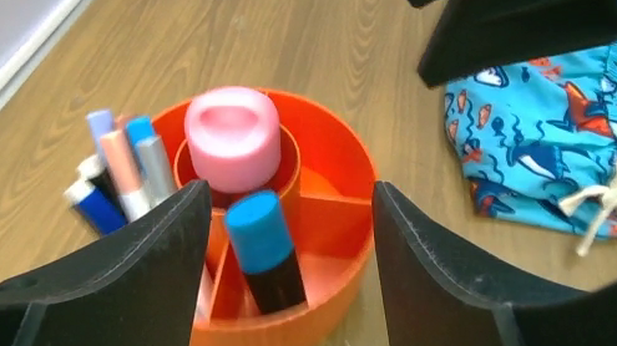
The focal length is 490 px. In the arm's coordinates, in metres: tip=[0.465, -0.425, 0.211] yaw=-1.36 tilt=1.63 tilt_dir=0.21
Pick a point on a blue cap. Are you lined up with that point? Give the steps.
Blue cap: pixel (257, 230)
Where the gripper would land if lowered vertically: (299, 327)
Gap right in the image ≈ -0.018 m
Gap up in the image ≈ 0.023 m
Image right, in the arm's axes = (cos(yaw), sin(yaw)) = (cos(-1.36), sin(-1.36)) = (0.209, -0.978)
Image up, in the arm's axes = (-sin(yaw), cos(yaw)) = (0.978, 0.209)
Move = gap right × image right + gap up × image up = -0.018 × (0.209, -0.978) + 0.023 × (0.978, 0.209) = (0.019, 0.022) m
Goal = tip + move = (0.465, -0.425) + (0.019, 0.022) = (0.484, -0.403) m
Length of the move = √(0.019² + 0.022²) = 0.029 m
Lined up (within 0.02 m)? 0.029 ≥ 0.02, so no
